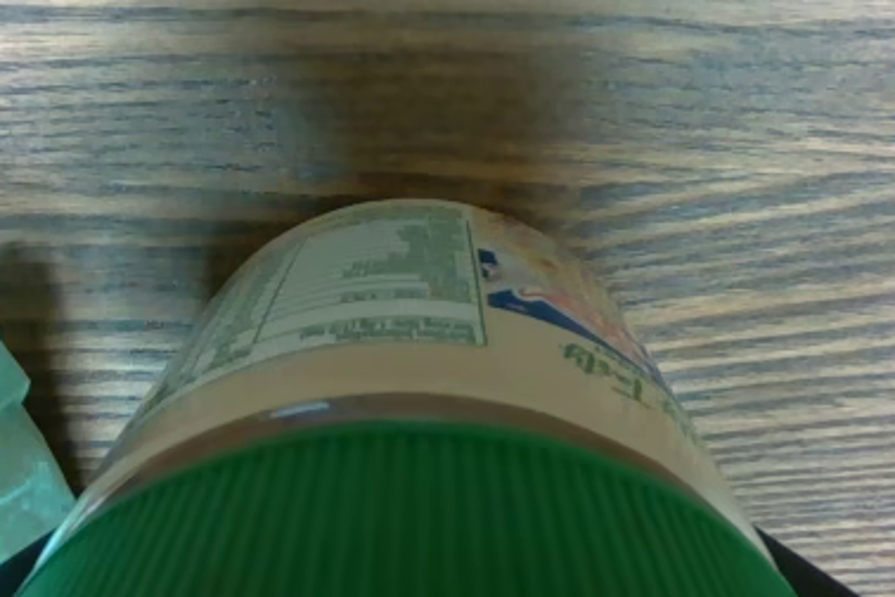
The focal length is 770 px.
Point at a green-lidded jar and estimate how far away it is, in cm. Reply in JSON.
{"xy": [406, 505], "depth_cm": 5.7}
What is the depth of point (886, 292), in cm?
11.3
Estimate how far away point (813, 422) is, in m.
0.120
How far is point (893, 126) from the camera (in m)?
0.105
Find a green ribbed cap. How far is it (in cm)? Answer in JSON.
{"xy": [377, 555], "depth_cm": 5.3}
